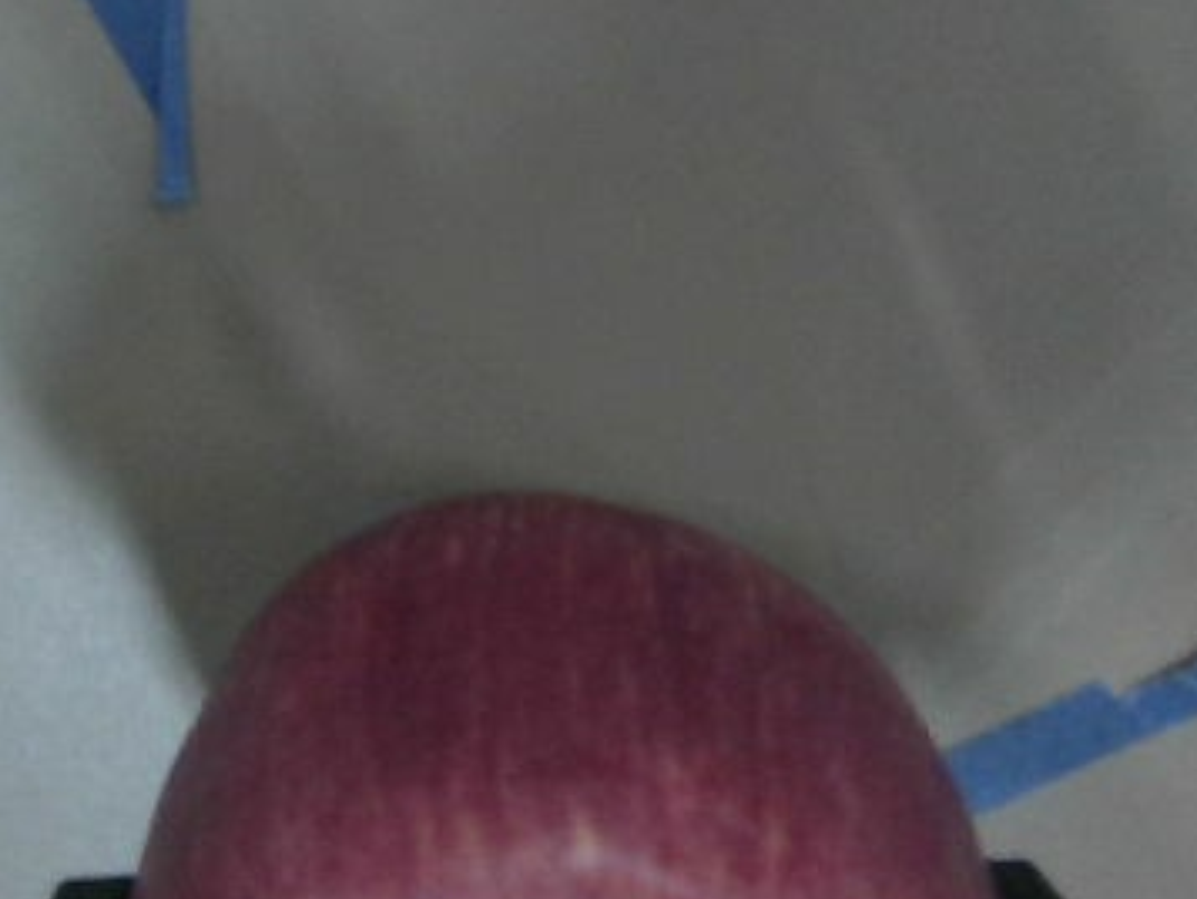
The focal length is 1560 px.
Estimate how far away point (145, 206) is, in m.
0.150
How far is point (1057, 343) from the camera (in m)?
0.156
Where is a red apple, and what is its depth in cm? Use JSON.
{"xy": [561, 857], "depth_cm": 11.7}
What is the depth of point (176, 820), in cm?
13.5
